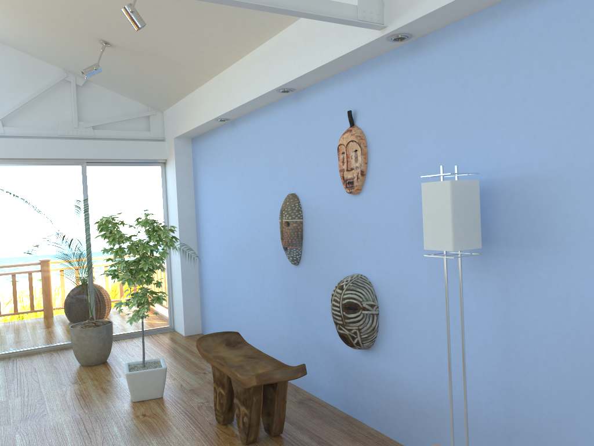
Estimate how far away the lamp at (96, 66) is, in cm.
446.1
